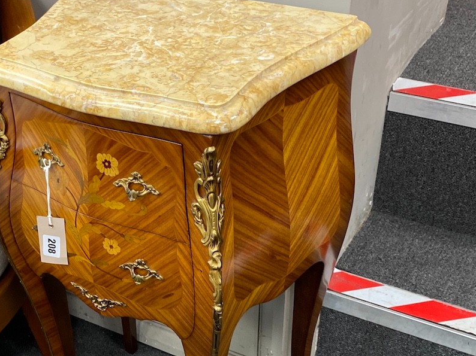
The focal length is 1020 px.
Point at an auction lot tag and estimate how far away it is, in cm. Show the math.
Location: (53, 240)
Edge pixels: (47, 216), (57, 264)
Size in the image = √((57 - 47)² + (264 - 216)²) = 49 px
True size ≈ 7.0 cm
Depth = focal length × true size / size in the image = 1020 × 7.0 / 49 = 145.7 cm
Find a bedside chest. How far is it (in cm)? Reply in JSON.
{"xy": [173, 174], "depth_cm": 128.2}
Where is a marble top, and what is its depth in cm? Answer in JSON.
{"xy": [167, 54], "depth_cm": 132.3}
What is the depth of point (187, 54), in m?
1.322
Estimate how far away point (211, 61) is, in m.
1.300
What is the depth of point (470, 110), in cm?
172.6
